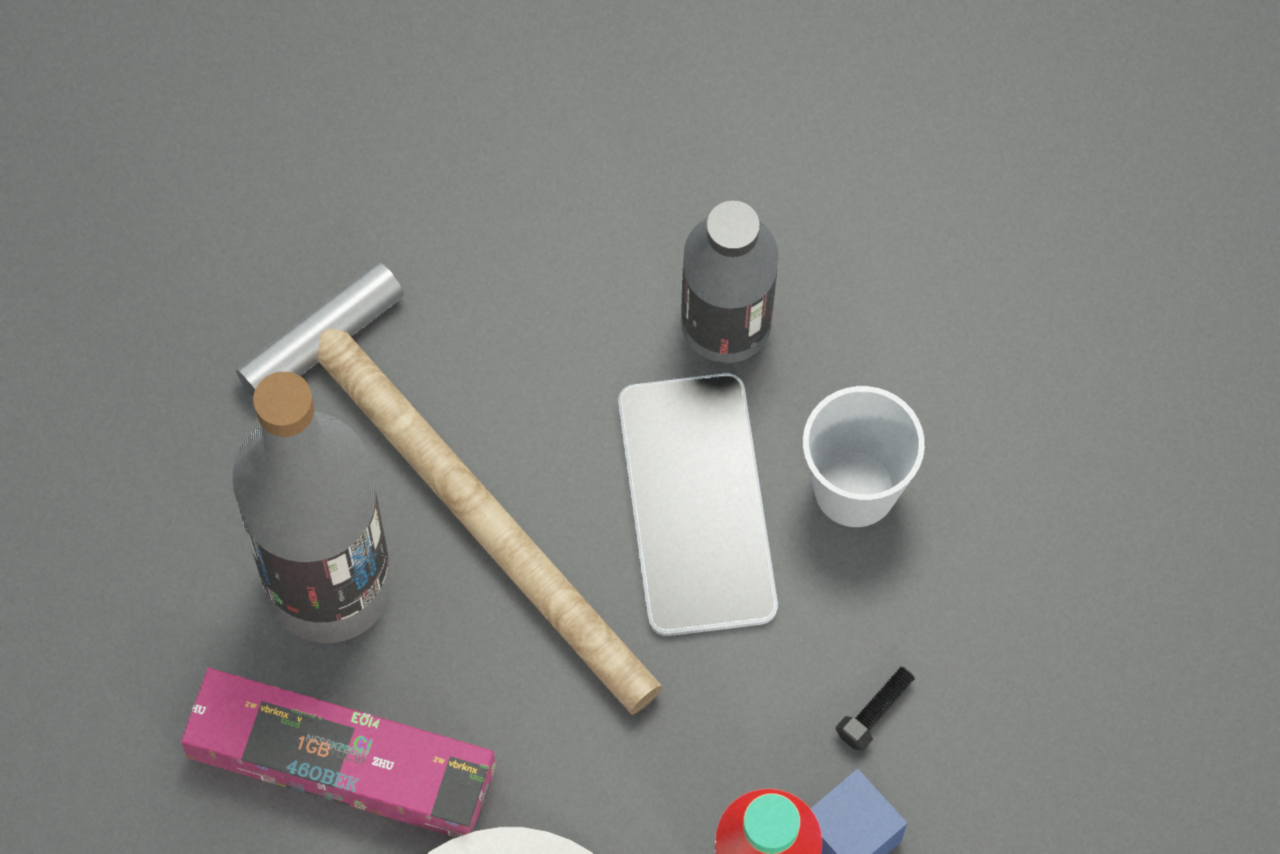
### So how far away from us is the cup seen at <861, 453> in this picture? Give it in cm. Answer in a sentence.
The distance between the lens and the cup seen at <861, 453> is 209 cm.

### what is distance between the bottle seen at <311, 515> and the cup seen at <861, 453>
Give it in cm. Answer in a sentence.
Measured point to point, the bottle seen at <311, 515> and the cup seen at <861, 453> are 39 cm apart.

### How far would I have to move to get from the spot at <163, 698> to the spot at <358, 784> in a straight line? Give it in cm. Answer in a sentence.
The Euclidean distance from the spot at <163, 698> to the spot at <358, 784> measures 14 cm.

### Find the depth of the spot at <163, 698>. Give it in cm. Answer in a sentence.
The depth of the spot at <163, 698> is 204 cm.

### The spot at <349, 545> is how far from the camera? Give it in cm. Answer in a sentence.
In camera coordinates, the spot at <349, 545> has a depth of 191 cm.

